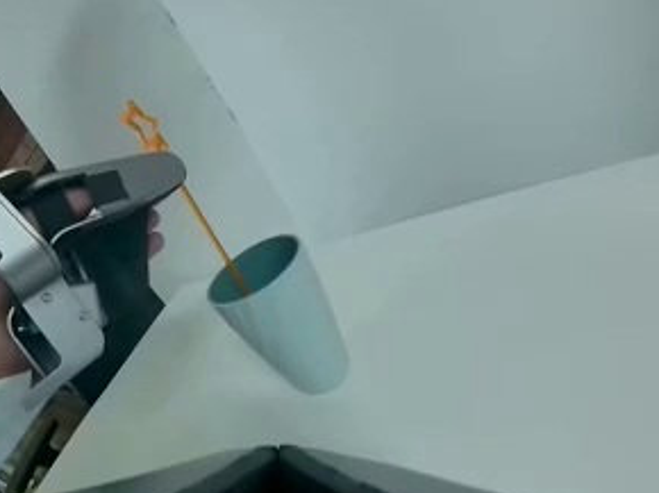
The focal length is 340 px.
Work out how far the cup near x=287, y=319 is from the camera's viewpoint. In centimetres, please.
23.3

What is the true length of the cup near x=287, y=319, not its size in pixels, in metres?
0.127

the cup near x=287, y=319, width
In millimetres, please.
68

